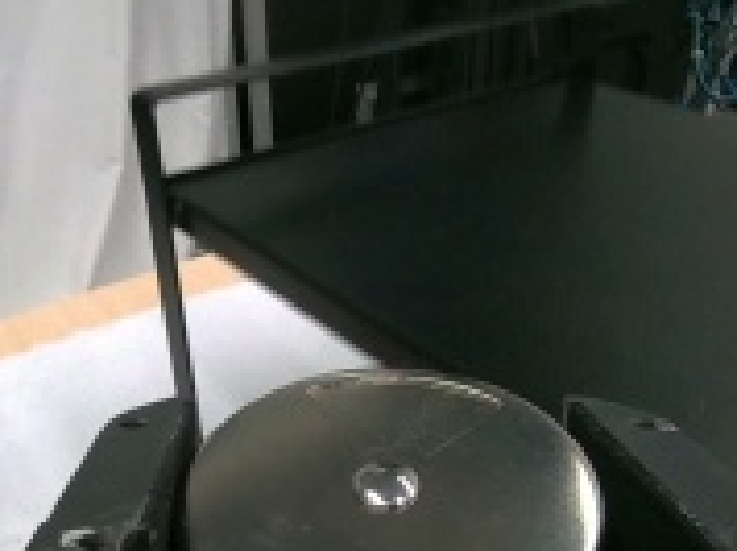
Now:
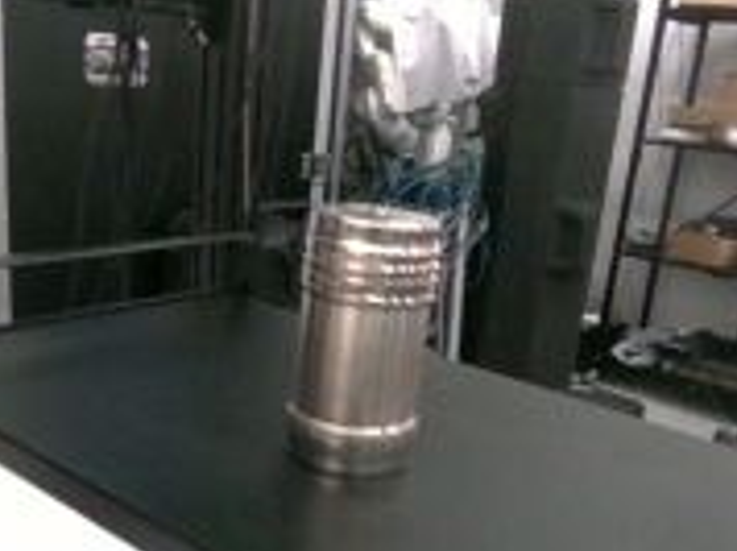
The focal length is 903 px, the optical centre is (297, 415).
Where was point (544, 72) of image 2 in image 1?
out of view
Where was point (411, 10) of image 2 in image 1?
out of view
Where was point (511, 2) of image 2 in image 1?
out of view
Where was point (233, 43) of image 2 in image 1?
out of view
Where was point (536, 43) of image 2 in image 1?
out of view
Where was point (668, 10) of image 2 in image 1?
out of view
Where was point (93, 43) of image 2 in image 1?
out of view
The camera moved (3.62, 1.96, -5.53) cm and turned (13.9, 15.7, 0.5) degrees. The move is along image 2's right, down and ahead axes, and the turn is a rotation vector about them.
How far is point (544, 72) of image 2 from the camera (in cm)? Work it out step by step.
In image 1: out of view, so can't triangulate
Depth by eye ≈ 226.8 cm
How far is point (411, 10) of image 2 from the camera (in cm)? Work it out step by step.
In image 1: out of view, so can't triangulate
Depth by eye ≈ 265.0 cm
